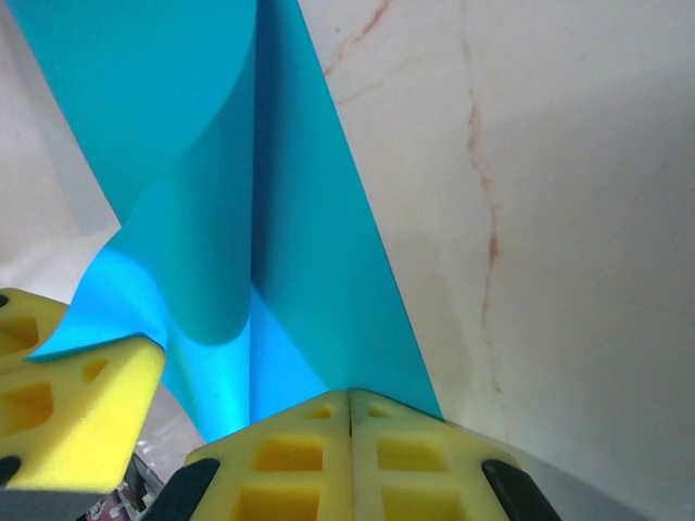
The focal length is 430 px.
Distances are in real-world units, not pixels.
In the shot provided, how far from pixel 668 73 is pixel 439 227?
1.21 inches

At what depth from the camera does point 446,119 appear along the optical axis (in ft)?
0.18

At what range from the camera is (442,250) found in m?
0.06

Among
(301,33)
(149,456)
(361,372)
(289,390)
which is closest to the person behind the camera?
(301,33)

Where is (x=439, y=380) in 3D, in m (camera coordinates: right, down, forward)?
(0.016, 0.021, 0.073)

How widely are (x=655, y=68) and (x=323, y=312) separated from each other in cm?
6.5

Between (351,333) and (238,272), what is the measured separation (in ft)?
0.09

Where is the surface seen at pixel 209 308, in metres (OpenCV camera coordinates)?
(-0.030, 0.011, 0.093)

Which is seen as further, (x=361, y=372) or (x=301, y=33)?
(x=361, y=372)

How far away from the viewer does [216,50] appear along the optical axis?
2.87 inches

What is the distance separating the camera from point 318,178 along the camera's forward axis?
0.07 metres

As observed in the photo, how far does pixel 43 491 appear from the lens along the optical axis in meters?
0.09

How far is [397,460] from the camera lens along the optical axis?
0.238 feet

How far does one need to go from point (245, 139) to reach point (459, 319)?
0.05 metres

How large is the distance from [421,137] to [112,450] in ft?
0.35

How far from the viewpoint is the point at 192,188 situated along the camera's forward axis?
0.07 m

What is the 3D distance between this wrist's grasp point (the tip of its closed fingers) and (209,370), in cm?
3.9

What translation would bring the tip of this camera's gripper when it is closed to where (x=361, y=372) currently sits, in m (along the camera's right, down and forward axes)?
(0.002, -0.011, -0.006)

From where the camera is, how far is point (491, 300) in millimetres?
60

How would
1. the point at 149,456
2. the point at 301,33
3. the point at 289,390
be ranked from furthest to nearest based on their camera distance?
the point at 149,456, the point at 289,390, the point at 301,33

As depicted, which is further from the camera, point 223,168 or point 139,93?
point 139,93

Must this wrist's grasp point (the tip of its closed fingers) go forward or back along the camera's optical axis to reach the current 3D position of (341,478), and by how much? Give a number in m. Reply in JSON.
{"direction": "back", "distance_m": 0.034}

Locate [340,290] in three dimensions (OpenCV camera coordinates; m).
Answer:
(-0.001, 0.006, 0.081)

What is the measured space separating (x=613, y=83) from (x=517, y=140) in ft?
0.04

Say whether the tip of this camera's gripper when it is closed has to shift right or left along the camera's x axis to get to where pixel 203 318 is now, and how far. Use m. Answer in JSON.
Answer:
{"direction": "left", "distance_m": 0.033}

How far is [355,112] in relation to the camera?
0.210 ft

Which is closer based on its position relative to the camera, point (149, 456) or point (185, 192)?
point (185, 192)
